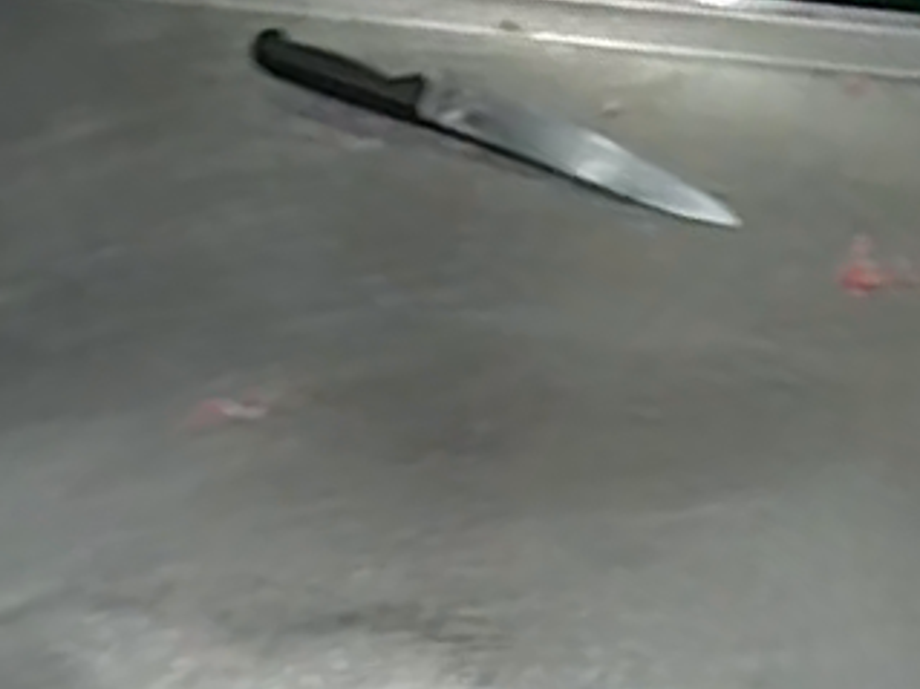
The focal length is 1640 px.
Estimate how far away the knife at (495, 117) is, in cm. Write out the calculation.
Opposite edges: (253, 41), (734, 213)
Physical size parallel to the image plane ≈ 35.7 cm
Apparent size = √((734 − 253)² + (213 − 41)²) = 511 px
Depth = focal length × physical size ÷ apparent size = 1640 × 35.7 ÷ 511 = 114.6 cm
